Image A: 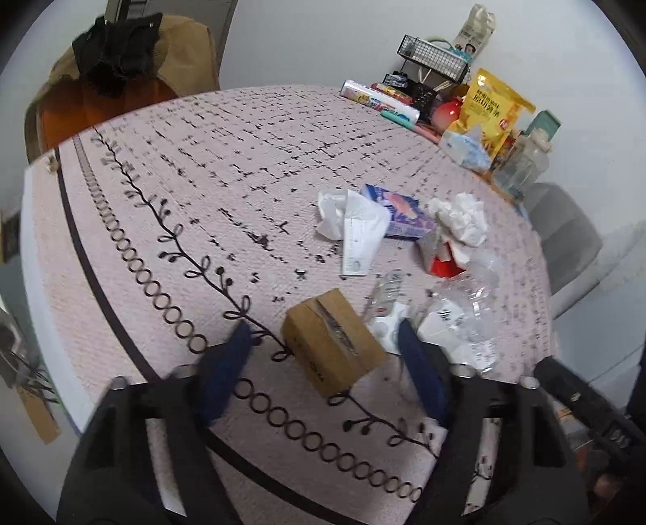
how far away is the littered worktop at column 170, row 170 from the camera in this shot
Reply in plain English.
The camera is 18.2 centimetres from the littered worktop at column 170, row 170.
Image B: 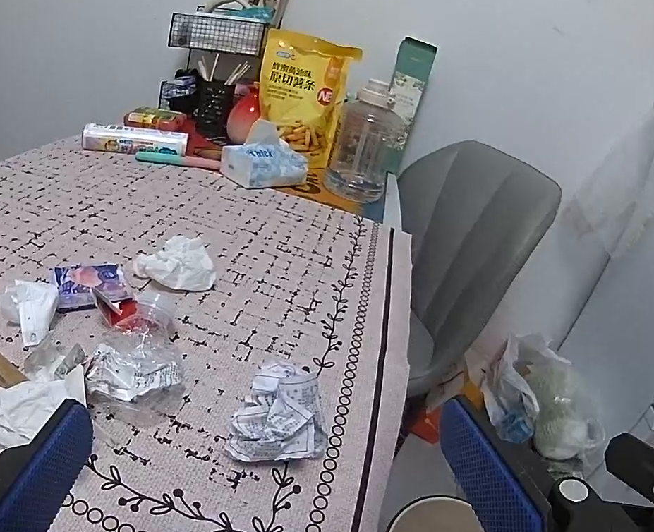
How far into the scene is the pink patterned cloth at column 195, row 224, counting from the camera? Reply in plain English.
Estimated at 56.4 centimetres.
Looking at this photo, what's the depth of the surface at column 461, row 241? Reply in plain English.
About 105.2 centimetres.
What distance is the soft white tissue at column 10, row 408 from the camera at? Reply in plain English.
Around 20.5 centimetres.
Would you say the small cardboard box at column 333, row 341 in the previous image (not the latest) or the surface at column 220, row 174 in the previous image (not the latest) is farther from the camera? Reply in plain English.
Farther: the surface at column 220, row 174 in the previous image (not the latest)
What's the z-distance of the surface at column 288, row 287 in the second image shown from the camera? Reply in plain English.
49.6 centimetres or so.
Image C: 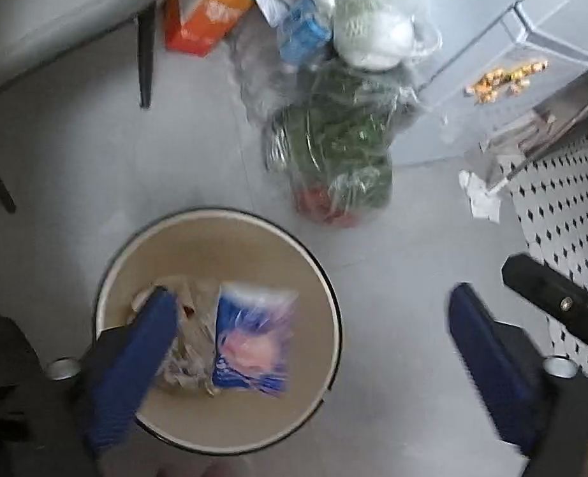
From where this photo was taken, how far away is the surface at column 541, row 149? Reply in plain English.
113.6 centimetres.
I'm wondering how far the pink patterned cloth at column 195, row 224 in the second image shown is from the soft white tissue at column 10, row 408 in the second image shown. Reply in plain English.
I'd say 38.8 centimetres.
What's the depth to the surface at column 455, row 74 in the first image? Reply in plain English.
The camera is 60.7 centimetres from the surface at column 455, row 74 in the first image.
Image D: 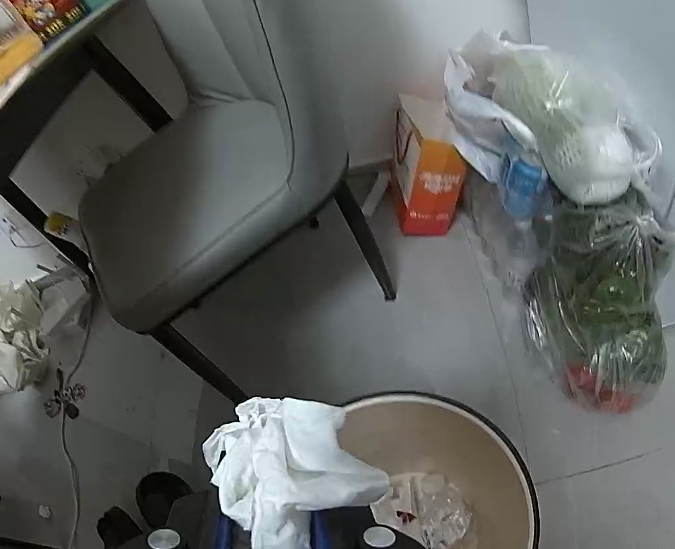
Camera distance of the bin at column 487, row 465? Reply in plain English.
Around 32.0 centimetres.
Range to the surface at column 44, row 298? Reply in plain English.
It's 118.6 centimetres away.
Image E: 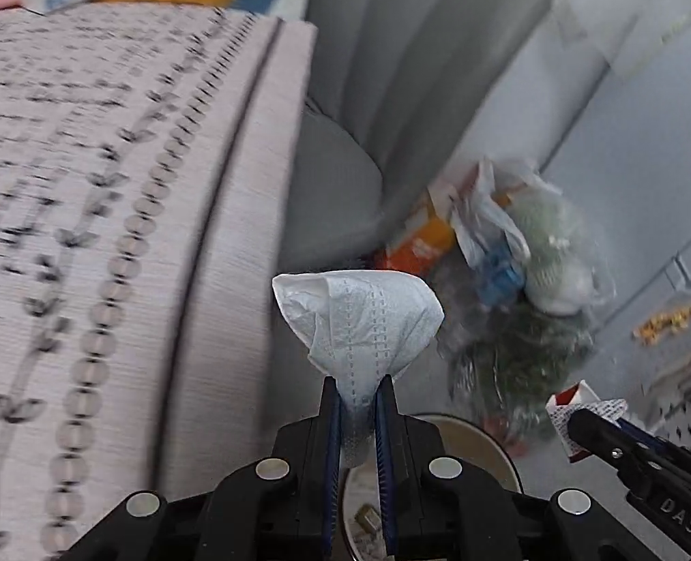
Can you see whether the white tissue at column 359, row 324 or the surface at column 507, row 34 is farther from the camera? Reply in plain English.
The surface at column 507, row 34 is more distant.
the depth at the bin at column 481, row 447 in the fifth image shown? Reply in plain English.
The bin at column 481, row 447 in the fifth image shown sits about 50.7 centimetres away.
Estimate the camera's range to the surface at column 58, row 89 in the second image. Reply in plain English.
Somewhere near 122.1 centimetres.
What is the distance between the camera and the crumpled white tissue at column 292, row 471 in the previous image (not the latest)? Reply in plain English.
I'd say 8.5 centimetres.
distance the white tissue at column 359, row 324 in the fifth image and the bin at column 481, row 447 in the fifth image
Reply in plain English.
Estimated: 47.2 centimetres.
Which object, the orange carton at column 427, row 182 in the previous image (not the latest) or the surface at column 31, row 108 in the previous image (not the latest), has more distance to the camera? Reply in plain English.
The orange carton at column 427, row 182 in the previous image (not the latest), by depth.
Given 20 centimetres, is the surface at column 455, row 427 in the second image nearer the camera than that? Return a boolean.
True
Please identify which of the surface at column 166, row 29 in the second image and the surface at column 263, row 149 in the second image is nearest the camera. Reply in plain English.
Should be the surface at column 263, row 149 in the second image.
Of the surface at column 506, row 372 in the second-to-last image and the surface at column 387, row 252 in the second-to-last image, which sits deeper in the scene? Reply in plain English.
Probably the surface at column 387, row 252 in the second-to-last image.
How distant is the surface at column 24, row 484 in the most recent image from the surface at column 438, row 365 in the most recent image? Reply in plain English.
It comes to 104.7 centimetres.
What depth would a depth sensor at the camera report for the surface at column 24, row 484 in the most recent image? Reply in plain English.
9.4 centimetres, roughly.
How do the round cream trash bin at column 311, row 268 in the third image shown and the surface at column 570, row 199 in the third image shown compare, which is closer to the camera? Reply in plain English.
It looks like the round cream trash bin at column 311, row 268 in the third image shown is nearer.
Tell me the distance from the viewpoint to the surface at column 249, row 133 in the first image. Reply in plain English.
It's roughly 26.0 centimetres from the lens.
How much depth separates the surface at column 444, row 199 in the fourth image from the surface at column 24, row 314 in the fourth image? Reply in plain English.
By about 20.6 centimetres.
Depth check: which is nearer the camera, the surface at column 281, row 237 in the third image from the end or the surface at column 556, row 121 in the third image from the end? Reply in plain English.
It looks like the surface at column 281, row 237 in the third image from the end is nearer.
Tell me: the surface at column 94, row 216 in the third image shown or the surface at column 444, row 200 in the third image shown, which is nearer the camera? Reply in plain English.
The surface at column 94, row 216 in the third image shown is closer.
